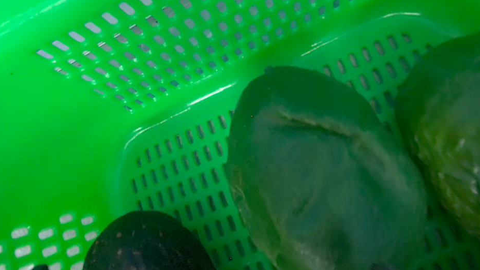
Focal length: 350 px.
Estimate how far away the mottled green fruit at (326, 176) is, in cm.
12.1
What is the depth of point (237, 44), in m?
0.167
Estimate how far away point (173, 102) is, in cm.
18.9
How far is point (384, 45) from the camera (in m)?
0.171
